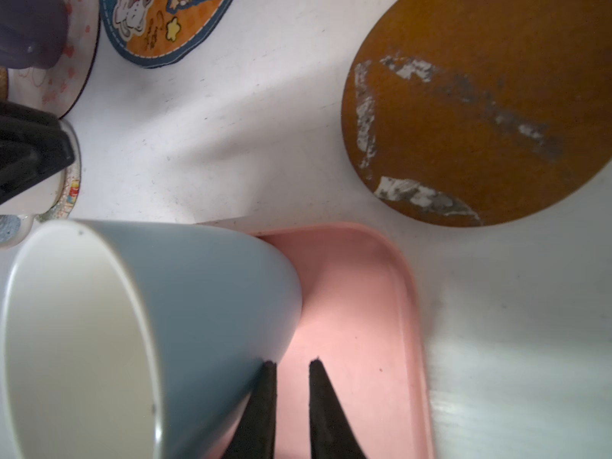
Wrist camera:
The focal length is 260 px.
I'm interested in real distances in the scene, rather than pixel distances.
Operator: How far is point (x=111, y=61) to point (x=280, y=376)? Roughly is fine. Say it as you would aloud.
Robot: Twenty-nine centimetres.
Operator: How far is point (x=568, y=196) to point (x=235, y=205)? Roughly is fine. Say it as you would aloud.
Robot: Seventeen centimetres.
Operator: How far is point (x=52, y=153) to point (x=578, y=218)? Roughly is fine. Say it as you would aloud.
Robot: Twenty-three centimetres.
Operator: Depth ordering question: point (x=568, y=196) in front of point (x=235, y=205) relative to the camera? Answer yes or no.
Robot: Yes.
